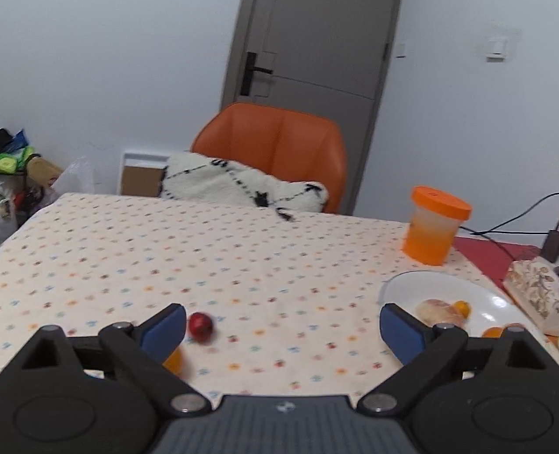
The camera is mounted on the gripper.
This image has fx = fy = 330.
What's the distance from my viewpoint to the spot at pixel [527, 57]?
75.5 cm.
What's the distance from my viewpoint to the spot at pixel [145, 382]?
6.5 cm.
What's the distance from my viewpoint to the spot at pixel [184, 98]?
152.8 cm.
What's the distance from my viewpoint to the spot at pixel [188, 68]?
146.8 cm.
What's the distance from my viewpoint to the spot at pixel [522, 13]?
72.6 cm.
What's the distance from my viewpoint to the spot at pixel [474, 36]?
98.9 cm.
